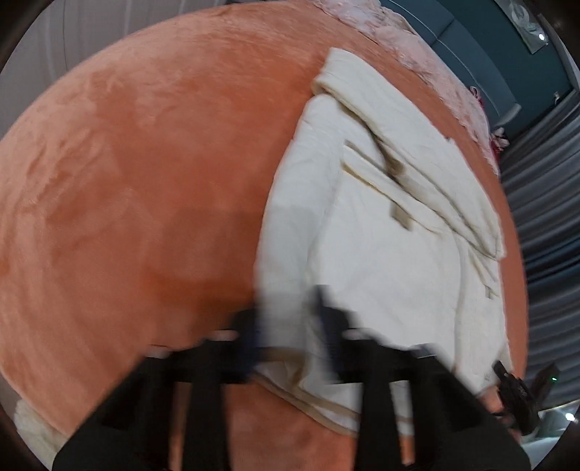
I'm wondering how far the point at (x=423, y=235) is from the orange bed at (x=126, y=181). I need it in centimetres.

Around 25.2 cm, point to point.

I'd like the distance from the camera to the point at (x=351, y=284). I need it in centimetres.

The point at (x=351, y=284) sits about 13.3 cm away.

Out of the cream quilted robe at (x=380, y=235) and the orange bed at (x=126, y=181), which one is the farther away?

The cream quilted robe is deeper.

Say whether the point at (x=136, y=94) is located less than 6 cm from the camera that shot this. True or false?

false

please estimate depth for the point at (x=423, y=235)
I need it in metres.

About 0.193 m.

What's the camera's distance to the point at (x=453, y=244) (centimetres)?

Its depth is about 23.7 cm.

